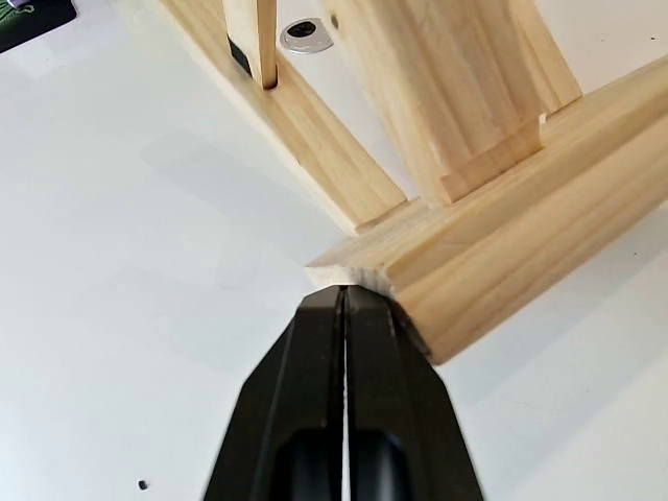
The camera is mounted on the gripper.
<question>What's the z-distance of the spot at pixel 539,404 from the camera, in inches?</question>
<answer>6.6 in</answer>
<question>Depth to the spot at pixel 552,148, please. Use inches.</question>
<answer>3.9 in</answer>
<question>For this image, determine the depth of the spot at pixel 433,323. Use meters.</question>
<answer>0.082 m</answer>
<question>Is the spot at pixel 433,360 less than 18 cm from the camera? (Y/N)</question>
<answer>Y</answer>
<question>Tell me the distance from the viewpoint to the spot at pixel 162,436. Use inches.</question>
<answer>6.6 in</answer>
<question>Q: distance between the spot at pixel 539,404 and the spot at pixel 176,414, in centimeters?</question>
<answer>19.4 cm</answer>
